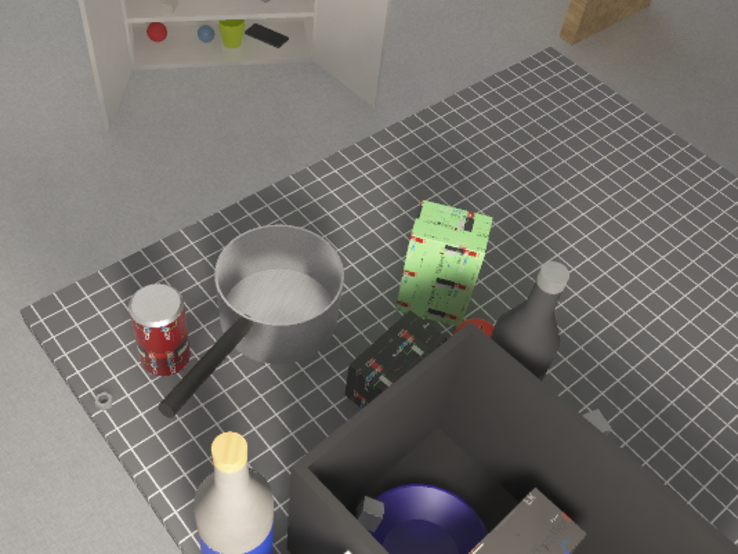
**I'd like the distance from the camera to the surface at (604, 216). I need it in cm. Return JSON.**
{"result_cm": 132.8}

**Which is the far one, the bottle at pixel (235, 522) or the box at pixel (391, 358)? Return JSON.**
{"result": "box"}

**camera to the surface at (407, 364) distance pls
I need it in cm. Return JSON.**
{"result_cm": 102.4}

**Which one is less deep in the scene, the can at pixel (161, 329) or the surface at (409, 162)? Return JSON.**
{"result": "can at pixel (161, 329)"}

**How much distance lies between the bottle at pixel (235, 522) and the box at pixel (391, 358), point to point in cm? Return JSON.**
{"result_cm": 34.5}

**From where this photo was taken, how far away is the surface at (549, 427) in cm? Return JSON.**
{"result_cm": 86.9}

